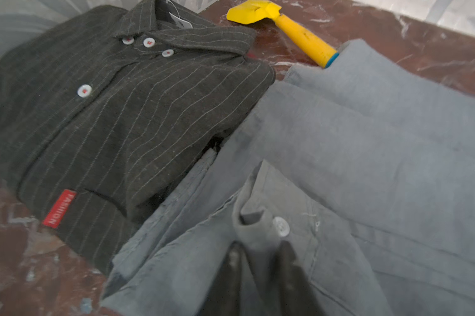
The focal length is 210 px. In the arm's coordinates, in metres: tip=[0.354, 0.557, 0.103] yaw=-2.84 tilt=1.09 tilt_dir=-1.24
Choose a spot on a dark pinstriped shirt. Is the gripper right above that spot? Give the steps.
Dark pinstriped shirt: pixel (110, 140)
Going straight down, the gripper lands at: (262, 269)
Offset right in the picture ≈ -0.116 m
Offset up in the picture ≈ 0.078 m
Picture right, in the arm's axes = (cos(yaw), sin(yaw)) = (cos(-2.84), sin(-2.84)) = (-0.955, -0.297)
Picture up, in the arm's axes = (-sin(yaw), cos(yaw)) = (0.297, -0.955)
Move = offset right · picture right + offset up · picture up = -0.116 · (-0.955, -0.297) + 0.078 · (0.297, -0.955) = (0.134, -0.040) m
New position = tip + move = (0.354, 0.557) + (0.134, -0.040) = (0.488, 0.517) m
Distance to move = √(0.134² + (-0.040)²) = 0.140 m
Lined up (within 0.02 m)? 0.140 ≥ 0.02, so no
